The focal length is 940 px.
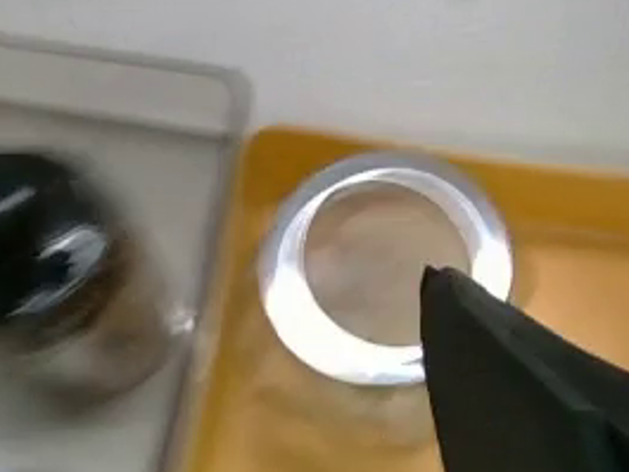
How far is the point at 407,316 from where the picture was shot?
10.46 inches

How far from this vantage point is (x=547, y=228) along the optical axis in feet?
1.24

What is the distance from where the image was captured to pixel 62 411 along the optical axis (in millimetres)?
362

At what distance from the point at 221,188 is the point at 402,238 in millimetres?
133

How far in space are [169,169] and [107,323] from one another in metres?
0.11

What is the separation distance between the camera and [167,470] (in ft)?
1.17

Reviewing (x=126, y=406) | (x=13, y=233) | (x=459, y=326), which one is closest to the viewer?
(x=459, y=326)

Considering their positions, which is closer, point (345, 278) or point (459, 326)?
point (459, 326)

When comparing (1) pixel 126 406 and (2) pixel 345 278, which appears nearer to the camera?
(2) pixel 345 278

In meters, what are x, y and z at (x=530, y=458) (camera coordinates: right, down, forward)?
(0.022, 0.023, 0.100)

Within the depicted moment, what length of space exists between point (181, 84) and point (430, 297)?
27.6 cm

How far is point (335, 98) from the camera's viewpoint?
398mm

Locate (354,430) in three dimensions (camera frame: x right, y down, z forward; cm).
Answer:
(1.4, 7.2, 35.8)

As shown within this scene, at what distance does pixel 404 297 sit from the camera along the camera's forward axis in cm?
26.7

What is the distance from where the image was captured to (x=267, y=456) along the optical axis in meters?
0.35

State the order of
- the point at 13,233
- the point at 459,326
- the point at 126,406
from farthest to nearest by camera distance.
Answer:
the point at 126,406, the point at 13,233, the point at 459,326

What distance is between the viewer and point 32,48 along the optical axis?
1.332ft

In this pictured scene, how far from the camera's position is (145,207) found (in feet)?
1.26

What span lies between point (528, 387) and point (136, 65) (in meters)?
0.33

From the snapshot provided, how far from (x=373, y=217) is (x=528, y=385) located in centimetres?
17.5

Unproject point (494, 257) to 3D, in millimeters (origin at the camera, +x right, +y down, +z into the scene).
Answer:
(50, 6, 268)

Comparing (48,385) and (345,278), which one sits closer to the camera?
(345,278)

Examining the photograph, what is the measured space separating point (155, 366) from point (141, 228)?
5.7cm
